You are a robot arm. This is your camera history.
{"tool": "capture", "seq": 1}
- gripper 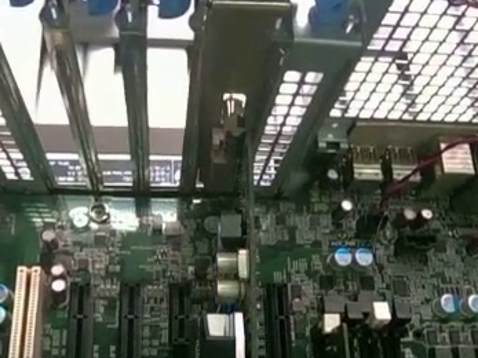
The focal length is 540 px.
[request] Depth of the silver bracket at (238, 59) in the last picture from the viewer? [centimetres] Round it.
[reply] 16 cm
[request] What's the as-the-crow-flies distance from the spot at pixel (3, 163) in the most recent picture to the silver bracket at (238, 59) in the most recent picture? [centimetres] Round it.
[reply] 11 cm
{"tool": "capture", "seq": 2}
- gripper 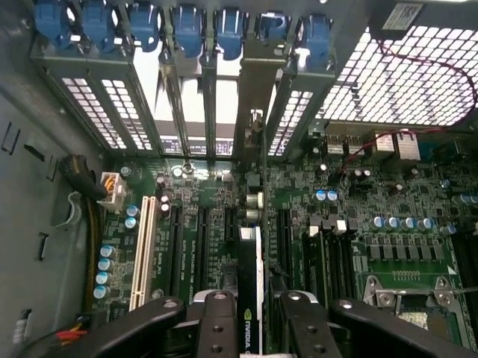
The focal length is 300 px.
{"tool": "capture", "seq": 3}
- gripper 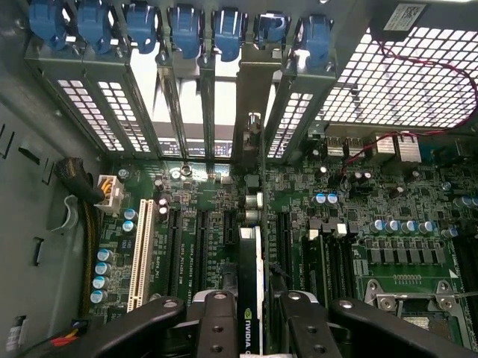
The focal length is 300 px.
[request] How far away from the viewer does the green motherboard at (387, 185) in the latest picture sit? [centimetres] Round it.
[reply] 25 cm
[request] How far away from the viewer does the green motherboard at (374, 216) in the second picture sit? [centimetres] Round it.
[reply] 24 cm
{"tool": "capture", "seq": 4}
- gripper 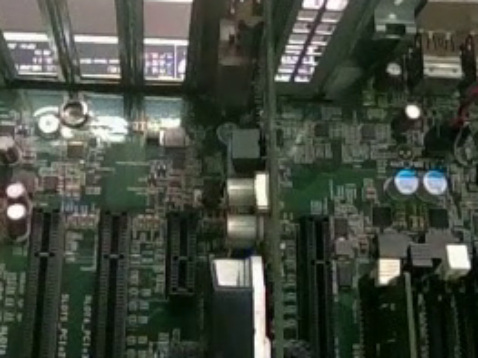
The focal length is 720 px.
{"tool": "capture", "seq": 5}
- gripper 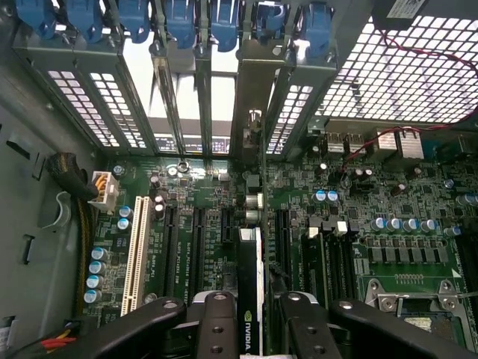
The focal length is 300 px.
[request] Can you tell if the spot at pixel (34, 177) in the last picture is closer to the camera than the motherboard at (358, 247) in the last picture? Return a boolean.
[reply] True
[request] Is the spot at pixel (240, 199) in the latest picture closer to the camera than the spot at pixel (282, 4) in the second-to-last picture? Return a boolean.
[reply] False
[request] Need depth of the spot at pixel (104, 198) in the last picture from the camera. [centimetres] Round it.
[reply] 20 cm
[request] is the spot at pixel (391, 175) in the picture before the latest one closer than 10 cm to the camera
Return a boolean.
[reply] False
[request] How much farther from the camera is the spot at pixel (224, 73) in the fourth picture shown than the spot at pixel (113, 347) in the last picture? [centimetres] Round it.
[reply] 14 cm
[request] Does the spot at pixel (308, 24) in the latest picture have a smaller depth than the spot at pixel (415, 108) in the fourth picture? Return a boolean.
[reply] True
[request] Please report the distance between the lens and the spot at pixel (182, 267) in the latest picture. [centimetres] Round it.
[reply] 21 cm
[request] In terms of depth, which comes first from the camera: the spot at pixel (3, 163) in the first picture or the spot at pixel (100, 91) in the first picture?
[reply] The spot at pixel (100, 91) in the first picture
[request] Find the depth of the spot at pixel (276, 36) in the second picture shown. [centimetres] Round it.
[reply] 14 cm
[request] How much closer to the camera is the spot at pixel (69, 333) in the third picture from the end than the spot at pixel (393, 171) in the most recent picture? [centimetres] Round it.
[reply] 8 cm
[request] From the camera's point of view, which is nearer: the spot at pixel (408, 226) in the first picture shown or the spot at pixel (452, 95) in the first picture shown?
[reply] The spot at pixel (452, 95) in the first picture shown
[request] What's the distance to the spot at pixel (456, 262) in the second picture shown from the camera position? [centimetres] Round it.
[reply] 23 cm
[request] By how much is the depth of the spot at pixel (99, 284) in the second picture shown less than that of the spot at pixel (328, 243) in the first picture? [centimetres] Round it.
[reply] 5 cm
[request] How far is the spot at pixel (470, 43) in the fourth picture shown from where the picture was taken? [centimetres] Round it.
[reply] 24 cm
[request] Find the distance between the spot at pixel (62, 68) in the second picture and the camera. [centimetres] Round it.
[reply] 14 cm
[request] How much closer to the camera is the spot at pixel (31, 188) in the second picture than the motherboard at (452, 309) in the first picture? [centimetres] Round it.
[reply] 9 cm
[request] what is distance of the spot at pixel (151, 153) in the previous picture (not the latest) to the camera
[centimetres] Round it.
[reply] 23 cm
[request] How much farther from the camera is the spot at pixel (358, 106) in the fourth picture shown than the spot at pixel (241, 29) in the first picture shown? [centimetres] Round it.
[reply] 9 cm
